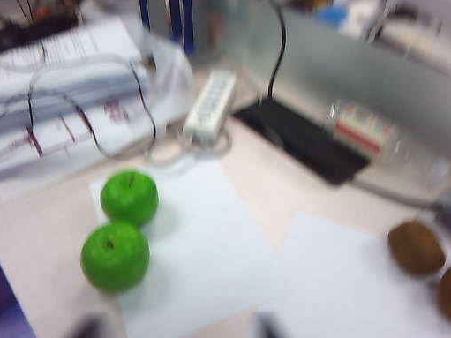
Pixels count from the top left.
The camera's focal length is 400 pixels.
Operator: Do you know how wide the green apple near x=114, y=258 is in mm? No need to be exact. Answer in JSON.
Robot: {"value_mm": 79}
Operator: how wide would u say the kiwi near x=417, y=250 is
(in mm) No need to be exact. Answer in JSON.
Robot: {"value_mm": 56}
